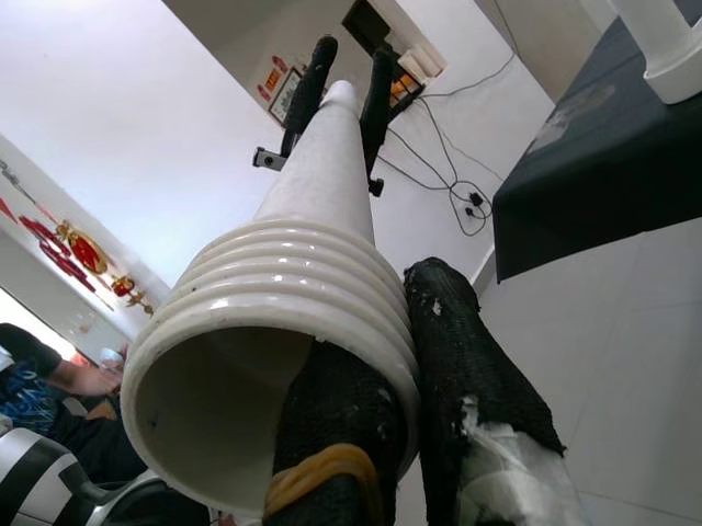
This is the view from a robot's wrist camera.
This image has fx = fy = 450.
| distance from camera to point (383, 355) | 6.1 centimetres |
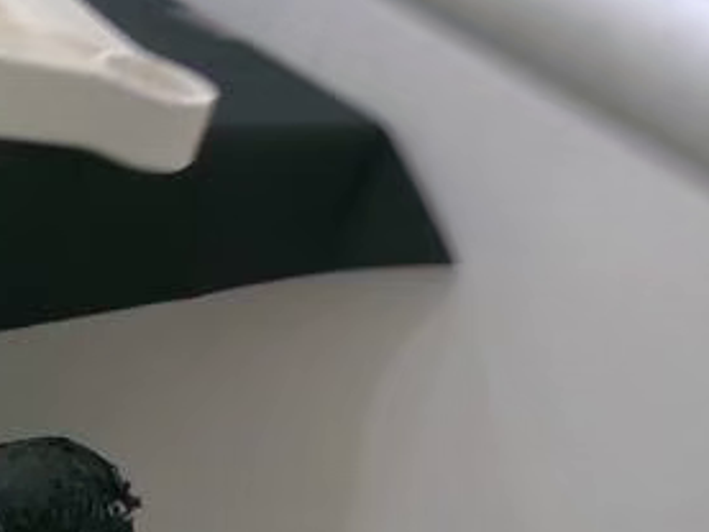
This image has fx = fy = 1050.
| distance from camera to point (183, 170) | 49.2 centimetres |
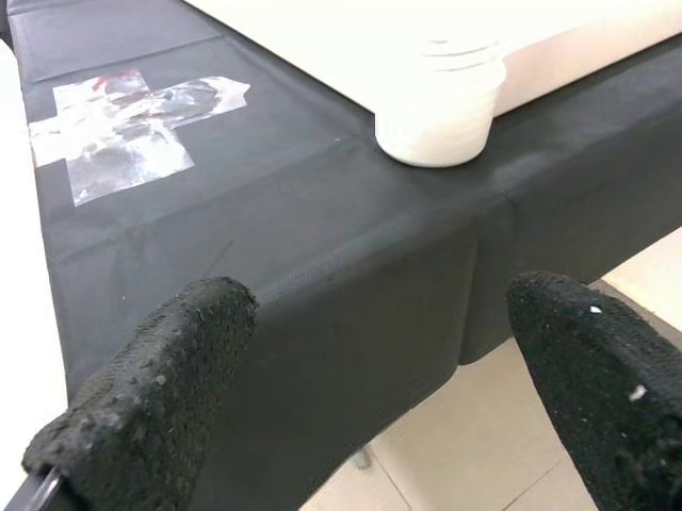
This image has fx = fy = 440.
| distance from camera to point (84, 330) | 16.5 centimetres |
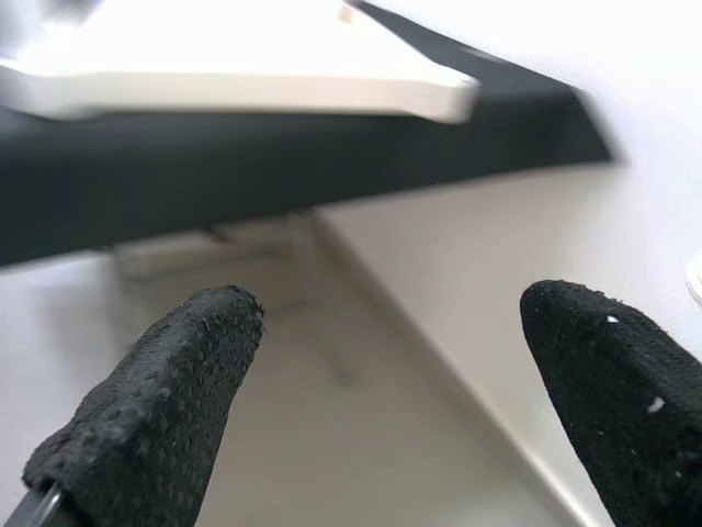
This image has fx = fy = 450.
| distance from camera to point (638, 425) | 6.5 centimetres |
